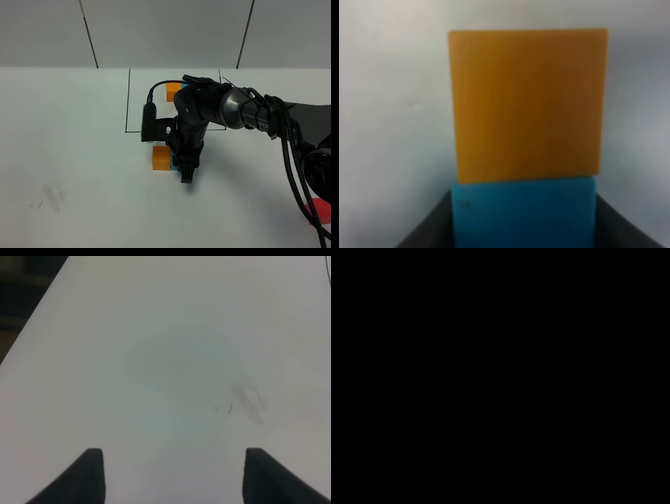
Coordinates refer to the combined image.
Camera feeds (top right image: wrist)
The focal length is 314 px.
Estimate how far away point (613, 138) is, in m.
0.132
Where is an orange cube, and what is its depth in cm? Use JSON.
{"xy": [527, 103], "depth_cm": 8.4}
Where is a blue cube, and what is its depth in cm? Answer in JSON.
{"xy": [524, 212], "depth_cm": 9.2}
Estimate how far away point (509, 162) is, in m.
0.088
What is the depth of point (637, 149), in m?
0.134
